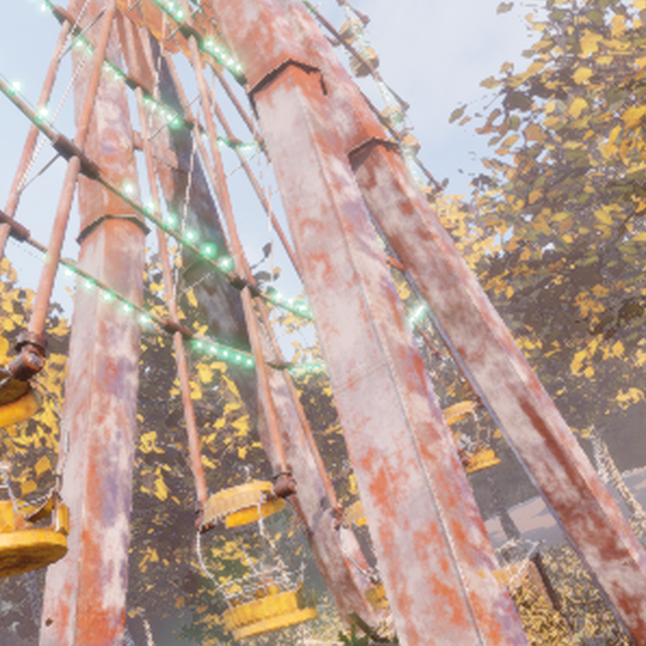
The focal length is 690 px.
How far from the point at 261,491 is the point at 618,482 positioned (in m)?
53.6

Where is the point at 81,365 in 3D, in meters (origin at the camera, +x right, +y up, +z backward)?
(-5.65, -1.02, -15.78)

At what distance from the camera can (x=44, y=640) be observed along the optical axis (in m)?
12.2

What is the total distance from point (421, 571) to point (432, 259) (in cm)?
1189

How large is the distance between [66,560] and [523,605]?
1135cm

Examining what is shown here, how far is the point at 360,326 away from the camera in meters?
11.3

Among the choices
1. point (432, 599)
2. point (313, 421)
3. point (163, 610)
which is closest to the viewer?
point (432, 599)

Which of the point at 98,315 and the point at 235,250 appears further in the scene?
the point at 98,315

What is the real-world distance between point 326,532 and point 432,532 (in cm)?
1345

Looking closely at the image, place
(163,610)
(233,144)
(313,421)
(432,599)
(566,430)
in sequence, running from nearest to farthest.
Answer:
(432,599), (566,430), (233,144), (313,421), (163,610)

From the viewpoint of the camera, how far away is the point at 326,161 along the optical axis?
45.5ft

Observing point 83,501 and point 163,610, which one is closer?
point 83,501

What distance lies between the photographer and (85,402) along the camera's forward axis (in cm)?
1500

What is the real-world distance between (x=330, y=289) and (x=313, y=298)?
1.17 ft

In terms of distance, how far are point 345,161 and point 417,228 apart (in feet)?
18.3

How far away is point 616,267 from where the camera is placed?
114 feet

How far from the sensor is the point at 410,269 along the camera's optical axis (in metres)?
19.7

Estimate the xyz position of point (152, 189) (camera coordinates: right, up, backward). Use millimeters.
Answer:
(-4273, 3162, -17723)

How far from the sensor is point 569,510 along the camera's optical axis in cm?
1904

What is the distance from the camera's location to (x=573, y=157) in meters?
40.7

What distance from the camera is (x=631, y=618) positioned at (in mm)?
18803

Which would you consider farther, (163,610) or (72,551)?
(163,610)

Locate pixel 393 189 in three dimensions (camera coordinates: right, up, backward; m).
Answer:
(1.76, 3.32, -19.61)
